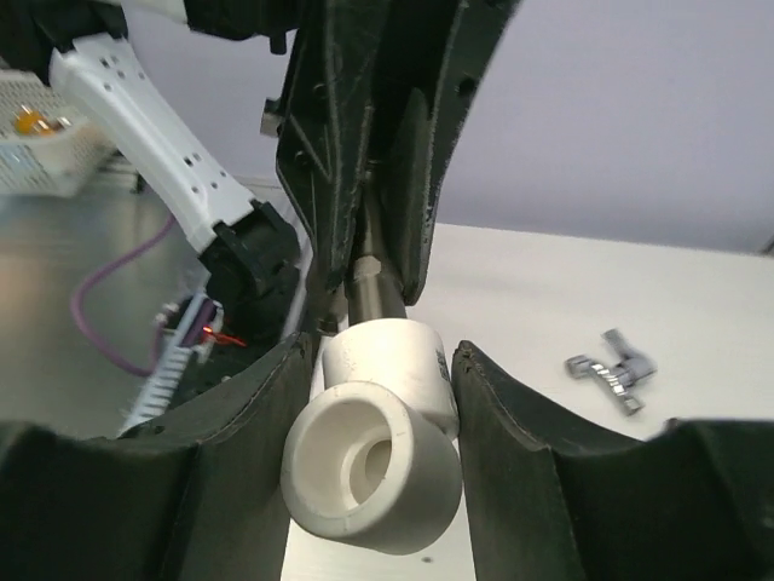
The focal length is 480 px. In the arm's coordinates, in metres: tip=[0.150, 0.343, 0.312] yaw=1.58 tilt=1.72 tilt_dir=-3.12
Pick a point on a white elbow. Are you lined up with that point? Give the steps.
White elbow: pixel (376, 460)
Where the gripper would land if lowered vertically: (379, 347)
Gap right in the picture ≈ 0.000 m
Gap up in the picture ≈ -0.043 m
Picture right, in the arm's axes = (cos(yaw), sin(yaw)) = (cos(1.58), sin(1.58)) = (-0.009, 1.000)
Picture up, in the arm's axes = (-sin(yaw), cos(yaw)) = (-1.000, -0.009)
Move = gap right × picture right + gap up × picture up = 0.000 × (-0.009, 1.000) + (-0.043) × (-1.000, -0.009) = (0.043, 0.000) m
New position = tip + move = (0.150, 0.343) + (0.043, 0.000) = (0.193, 0.343) m
Distance to move = √(0.043² + 0.000²) = 0.043 m
Lined up (within 0.02 m)? 0.043 ≥ 0.02, so no
